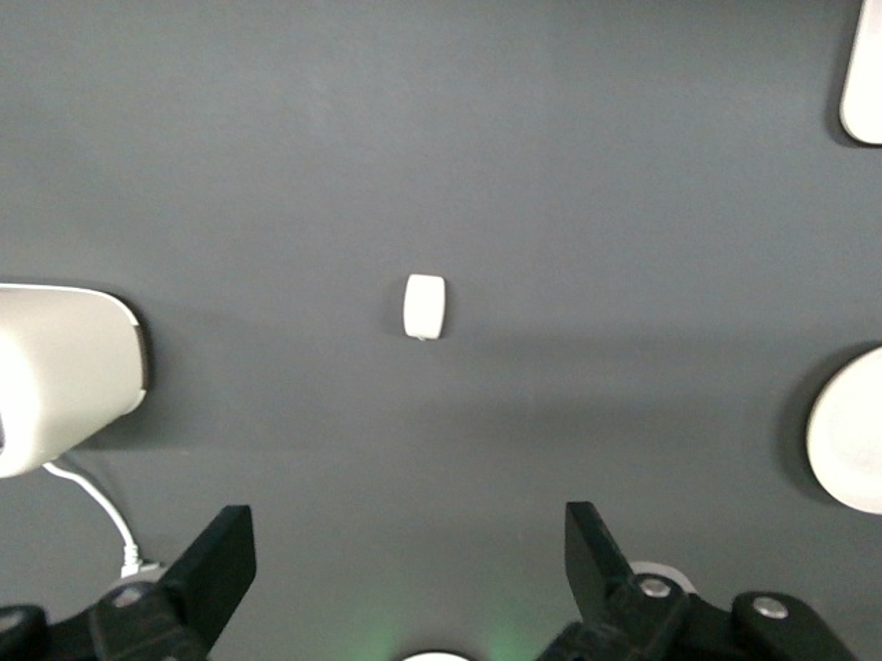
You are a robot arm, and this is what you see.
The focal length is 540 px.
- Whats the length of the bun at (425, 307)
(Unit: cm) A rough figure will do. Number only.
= 7
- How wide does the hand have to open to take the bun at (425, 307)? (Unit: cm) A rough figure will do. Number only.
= 4
